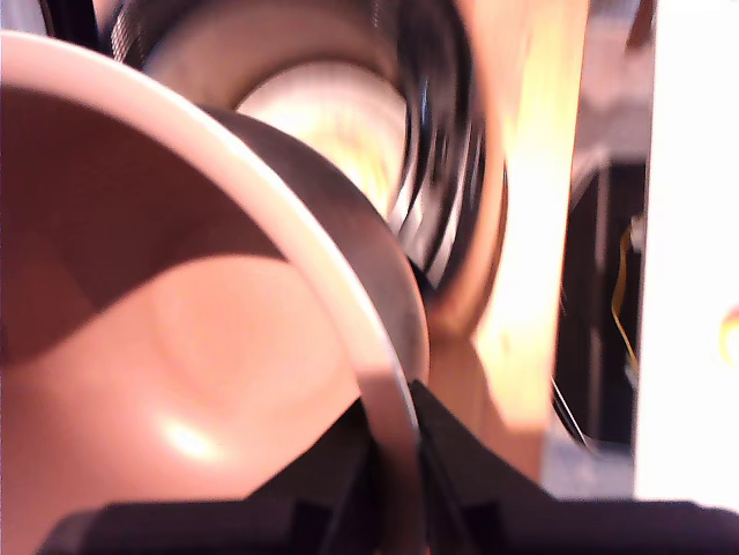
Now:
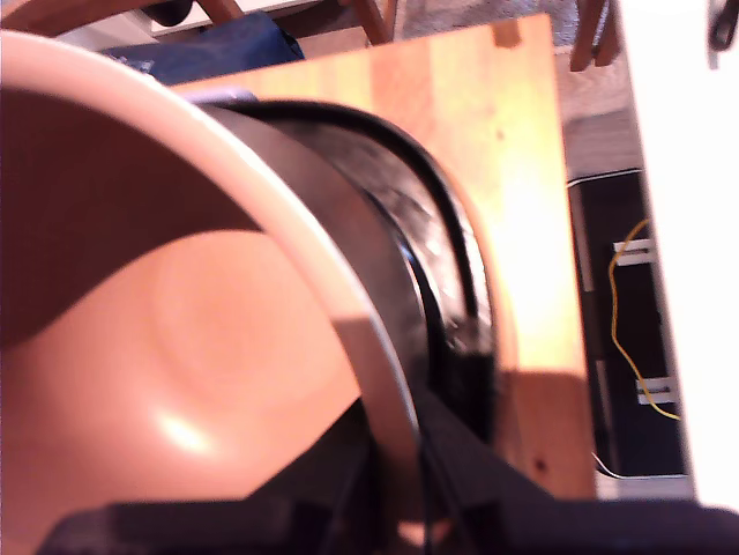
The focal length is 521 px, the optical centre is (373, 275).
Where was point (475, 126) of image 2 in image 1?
[506, 33]
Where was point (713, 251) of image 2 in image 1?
[694, 169]
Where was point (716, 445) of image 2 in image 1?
[661, 338]
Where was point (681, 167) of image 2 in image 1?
[681, 91]
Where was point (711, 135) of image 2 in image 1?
[714, 67]
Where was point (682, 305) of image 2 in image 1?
[657, 214]
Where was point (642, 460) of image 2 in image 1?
[616, 427]
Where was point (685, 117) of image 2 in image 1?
[693, 47]
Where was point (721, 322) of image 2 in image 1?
[688, 232]
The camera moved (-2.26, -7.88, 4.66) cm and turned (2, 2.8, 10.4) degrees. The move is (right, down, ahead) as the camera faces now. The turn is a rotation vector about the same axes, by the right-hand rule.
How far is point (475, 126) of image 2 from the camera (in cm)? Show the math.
Same point in image 1: (506, 33)
Lens distortion: small
With the camera's turn undone = (506, 33) rotated by (-2, -2.8, -10.4) degrees = (435, 40)
Disparity in y = 40 - 126 = -86 px
Pixels from centre = 40 - 275 = -235 px
Depth = (focal length × move down - pixels from centre × move ahead) / disparity = (521 × (-7.88) - (-235) × 4.66) / (-86) = (-4105.48 - (-1095.1)) / (-86) = -3010.38 / (-86) = 35.0 cm
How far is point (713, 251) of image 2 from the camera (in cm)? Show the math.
Same point in image 1: (694, 169)
Lens distortion: small
With the camera's turn undone = (694, 169) rotated by (-2, -2.8, -10.4) degrees = (636, 138)
Disparity in y = 138 - 251 = -113 px
Pixels from centre = 138 - 275 = -137 px
Depth = (focal length × move down - pixels from centre × move ahead) / disparity = (521 × (-7.88) - (-137) × 4.66) / (-113) = (-4105.48 - (-638.42)) / (-113) = -3467.06 / (-113) = 30.7 cm
